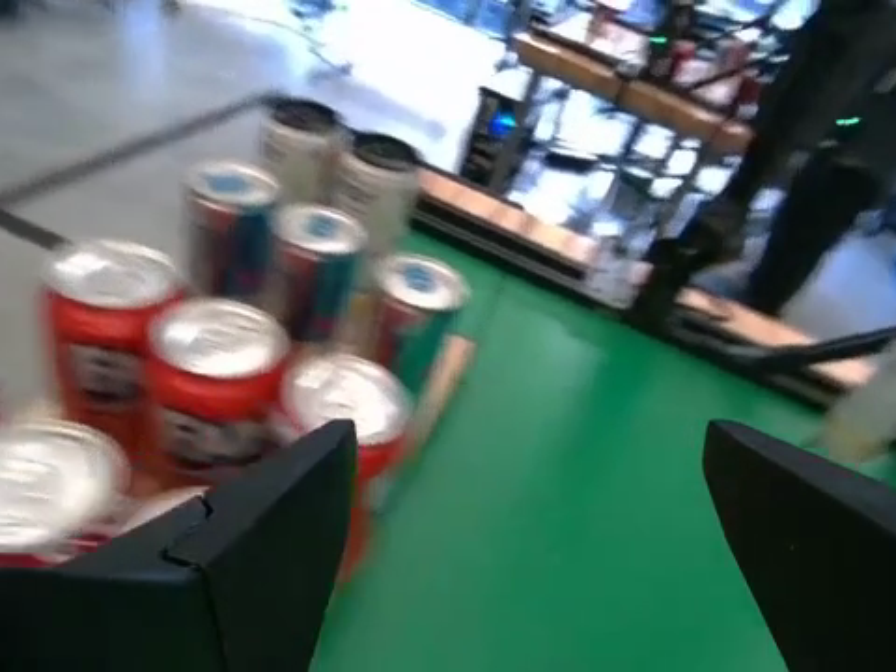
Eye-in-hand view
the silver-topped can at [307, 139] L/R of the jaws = left
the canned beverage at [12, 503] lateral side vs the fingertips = left
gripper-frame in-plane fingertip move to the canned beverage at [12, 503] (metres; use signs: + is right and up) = (-0.161, -0.060)
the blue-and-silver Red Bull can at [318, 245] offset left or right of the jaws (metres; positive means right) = -0.103
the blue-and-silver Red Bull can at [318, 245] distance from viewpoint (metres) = 0.349
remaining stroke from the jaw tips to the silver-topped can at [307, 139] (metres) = 0.337
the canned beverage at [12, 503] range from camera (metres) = 0.194
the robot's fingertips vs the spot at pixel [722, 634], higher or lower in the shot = higher
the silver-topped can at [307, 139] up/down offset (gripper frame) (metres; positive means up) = 0.045
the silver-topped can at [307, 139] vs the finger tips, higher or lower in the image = higher
